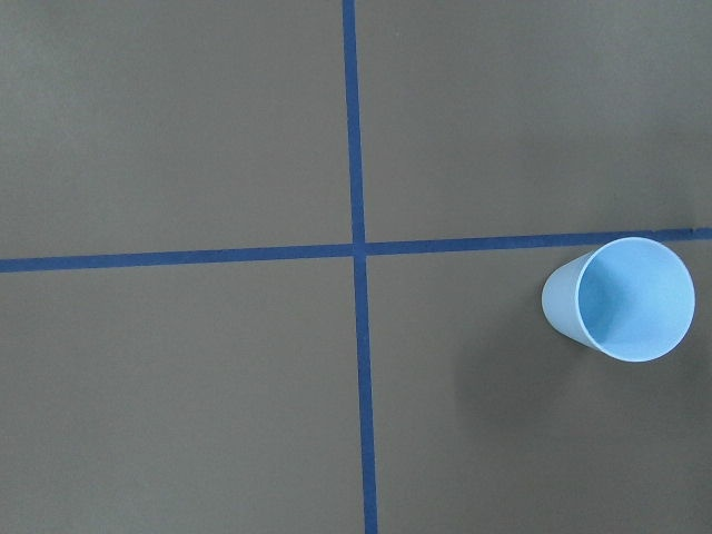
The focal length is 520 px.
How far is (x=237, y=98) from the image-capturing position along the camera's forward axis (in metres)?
0.413

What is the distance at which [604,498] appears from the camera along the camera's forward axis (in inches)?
15.79

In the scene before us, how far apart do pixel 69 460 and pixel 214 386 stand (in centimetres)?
12.3

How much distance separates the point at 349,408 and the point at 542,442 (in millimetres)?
152

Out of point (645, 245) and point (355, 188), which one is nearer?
point (645, 245)

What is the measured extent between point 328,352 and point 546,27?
1.041ft

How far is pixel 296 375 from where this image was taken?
0.401 meters

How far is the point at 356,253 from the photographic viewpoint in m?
0.408

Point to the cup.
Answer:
(620, 302)

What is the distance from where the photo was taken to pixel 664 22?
0.423m

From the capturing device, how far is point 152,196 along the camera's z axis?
0.407m

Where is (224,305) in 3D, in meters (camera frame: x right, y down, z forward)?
(-0.103, 0.028, 0.403)

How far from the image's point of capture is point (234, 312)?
403mm

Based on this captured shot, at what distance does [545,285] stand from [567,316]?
5.9 centimetres

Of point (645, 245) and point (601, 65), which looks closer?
point (645, 245)

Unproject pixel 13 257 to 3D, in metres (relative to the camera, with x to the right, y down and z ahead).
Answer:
(-0.267, -0.009, 0.401)

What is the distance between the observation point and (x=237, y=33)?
1.363 feet
